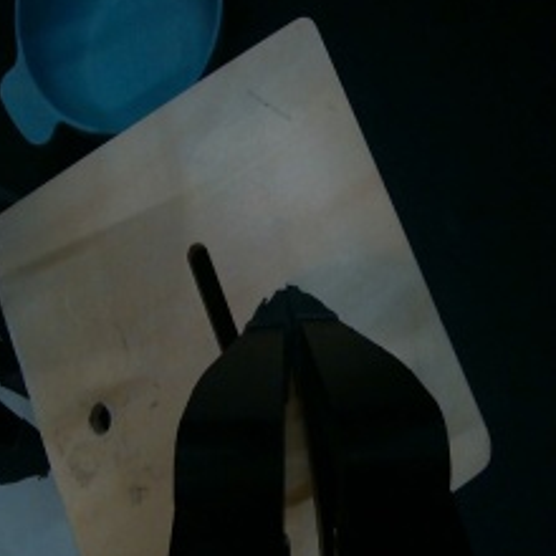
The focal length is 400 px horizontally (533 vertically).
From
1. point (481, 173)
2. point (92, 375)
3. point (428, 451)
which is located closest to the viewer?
point (428, 451)

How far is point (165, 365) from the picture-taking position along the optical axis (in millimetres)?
139

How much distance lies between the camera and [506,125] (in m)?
0.255

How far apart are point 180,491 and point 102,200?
0.324 feet

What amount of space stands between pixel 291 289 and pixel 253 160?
0.038 meters

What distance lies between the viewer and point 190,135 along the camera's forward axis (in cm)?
14.4

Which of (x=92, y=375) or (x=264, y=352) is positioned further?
(x=92, y=375)

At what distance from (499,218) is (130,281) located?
0.224 m

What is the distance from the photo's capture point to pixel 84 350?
5.50 inches

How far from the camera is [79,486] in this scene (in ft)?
0.449

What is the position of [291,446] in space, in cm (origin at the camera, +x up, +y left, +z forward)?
(-4.1, -0.4, 13.1)

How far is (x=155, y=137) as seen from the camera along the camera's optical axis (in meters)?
0.144

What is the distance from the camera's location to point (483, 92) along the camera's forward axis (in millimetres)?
256

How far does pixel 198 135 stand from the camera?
14.4 cm

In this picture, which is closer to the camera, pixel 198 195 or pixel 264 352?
pixel 264 352

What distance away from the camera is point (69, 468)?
137 mm

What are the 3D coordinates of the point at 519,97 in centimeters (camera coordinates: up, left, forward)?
(8.8, -15.6, 25.6)

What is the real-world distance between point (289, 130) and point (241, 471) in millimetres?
99

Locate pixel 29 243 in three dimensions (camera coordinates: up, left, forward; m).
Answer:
(0.009, 0.092, 0.142)

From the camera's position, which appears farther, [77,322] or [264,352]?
[77,322]

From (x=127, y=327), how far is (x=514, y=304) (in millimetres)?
227

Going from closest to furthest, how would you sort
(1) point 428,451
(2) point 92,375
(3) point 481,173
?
(1) point 428,451
(2) point 92,375
(3) point 481,173
